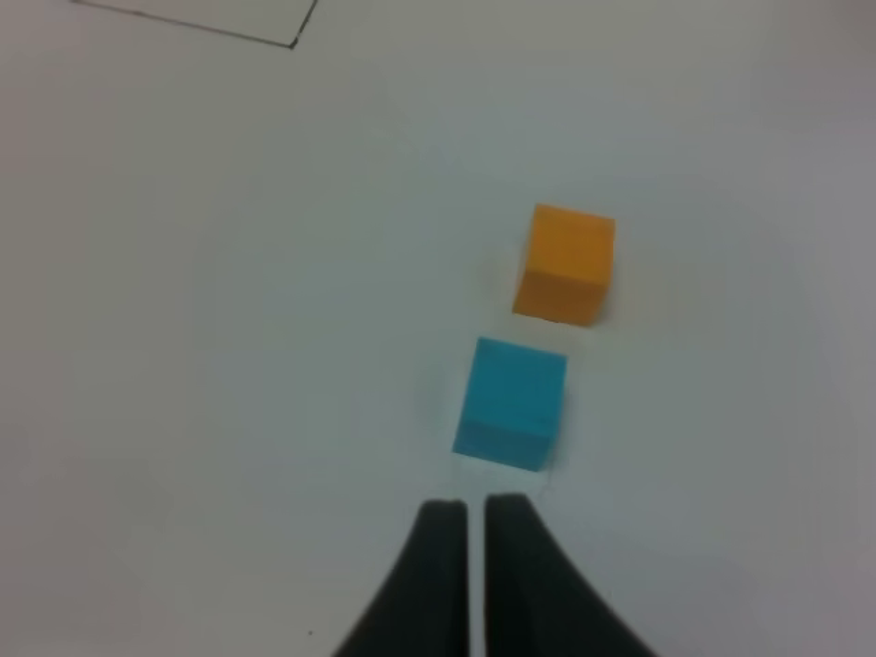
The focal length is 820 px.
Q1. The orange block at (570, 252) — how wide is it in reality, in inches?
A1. Roughly 1.6 inches.

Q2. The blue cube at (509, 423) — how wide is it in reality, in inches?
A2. Roughly 1.6 inches.

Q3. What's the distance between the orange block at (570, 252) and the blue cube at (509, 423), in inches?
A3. Roughly 3.7 inches.

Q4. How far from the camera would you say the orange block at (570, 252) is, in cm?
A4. Roughly 38.8 centimeters.

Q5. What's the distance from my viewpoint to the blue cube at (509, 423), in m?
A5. Roughly 0.343 meters.

